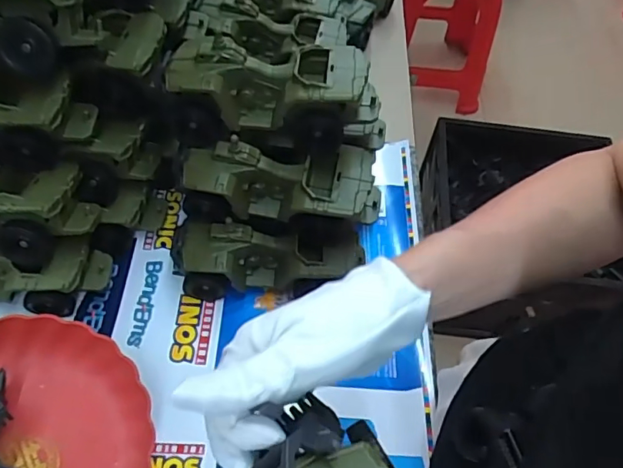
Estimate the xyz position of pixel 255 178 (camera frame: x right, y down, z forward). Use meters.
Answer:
(-0.052, -0.052, 0.483)

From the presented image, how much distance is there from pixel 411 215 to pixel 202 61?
0.985 feet

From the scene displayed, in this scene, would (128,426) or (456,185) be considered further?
(456,185)

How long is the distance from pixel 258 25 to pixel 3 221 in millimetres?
332

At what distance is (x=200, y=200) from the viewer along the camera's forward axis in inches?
18.98

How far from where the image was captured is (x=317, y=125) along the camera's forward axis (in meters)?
0.451

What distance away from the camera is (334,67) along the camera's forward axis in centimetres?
44.7

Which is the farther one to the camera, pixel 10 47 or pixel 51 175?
pixel 51 175

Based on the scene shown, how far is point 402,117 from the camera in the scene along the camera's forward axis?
1.038m

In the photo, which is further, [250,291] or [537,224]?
[250,291]

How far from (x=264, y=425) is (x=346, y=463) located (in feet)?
0.144

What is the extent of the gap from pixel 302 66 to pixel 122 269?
0.940 feet

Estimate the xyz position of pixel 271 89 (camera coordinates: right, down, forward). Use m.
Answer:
(-0.035, -0.127, 0.459)

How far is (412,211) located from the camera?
619mm

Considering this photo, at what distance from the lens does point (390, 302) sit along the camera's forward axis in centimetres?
26.5

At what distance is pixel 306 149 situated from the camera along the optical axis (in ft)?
1.596

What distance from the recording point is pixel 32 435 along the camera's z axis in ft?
1.511

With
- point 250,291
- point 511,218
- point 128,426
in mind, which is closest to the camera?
point 511,218

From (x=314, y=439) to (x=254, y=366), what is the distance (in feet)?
0.146

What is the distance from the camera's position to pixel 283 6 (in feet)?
2.035

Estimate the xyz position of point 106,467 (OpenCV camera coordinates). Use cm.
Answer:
(-17.8, 20.3, 45.2)

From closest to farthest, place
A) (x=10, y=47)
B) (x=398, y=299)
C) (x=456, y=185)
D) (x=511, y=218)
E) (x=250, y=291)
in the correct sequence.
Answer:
(x=398, y=299)
(x=511, y=218)
(x=10, y=47)
(x=250, y=291)
(x=456, y=185)
